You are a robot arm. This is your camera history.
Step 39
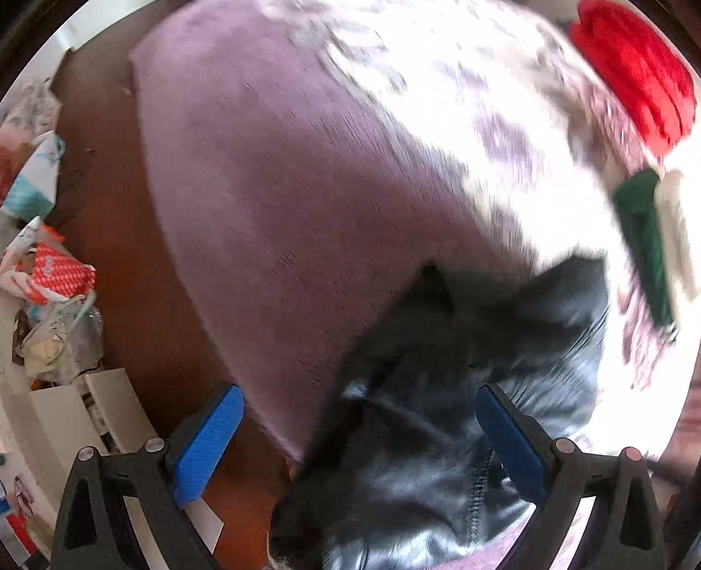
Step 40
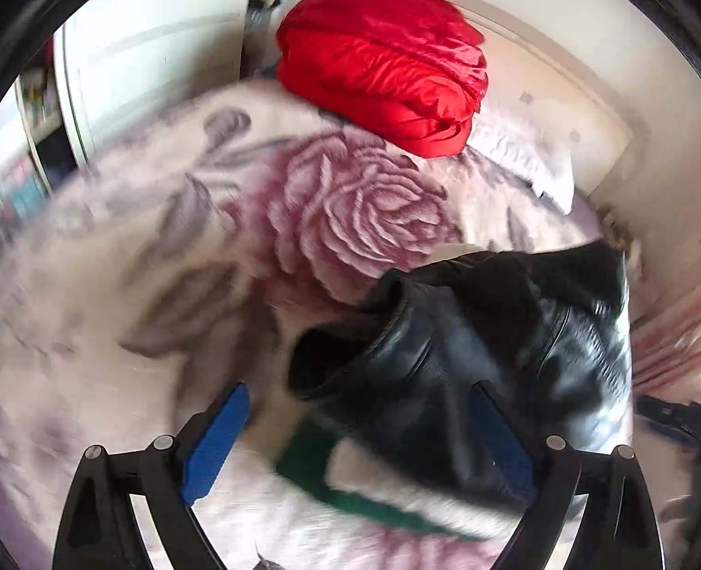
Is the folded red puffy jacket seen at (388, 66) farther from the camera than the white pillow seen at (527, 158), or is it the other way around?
white pillow
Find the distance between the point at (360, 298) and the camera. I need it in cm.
38.2
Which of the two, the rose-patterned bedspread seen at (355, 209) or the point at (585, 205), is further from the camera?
point at (585, 205)
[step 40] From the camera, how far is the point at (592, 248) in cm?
18.0
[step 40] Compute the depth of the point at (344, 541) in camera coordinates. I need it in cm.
20.5
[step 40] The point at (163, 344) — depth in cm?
27.7
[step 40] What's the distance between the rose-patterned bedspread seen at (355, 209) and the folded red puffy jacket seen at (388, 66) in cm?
34.9
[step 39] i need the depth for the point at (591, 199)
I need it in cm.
29.3
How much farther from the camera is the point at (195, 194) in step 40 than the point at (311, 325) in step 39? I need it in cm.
18.4
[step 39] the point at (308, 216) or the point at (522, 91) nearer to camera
point at (308, 216)
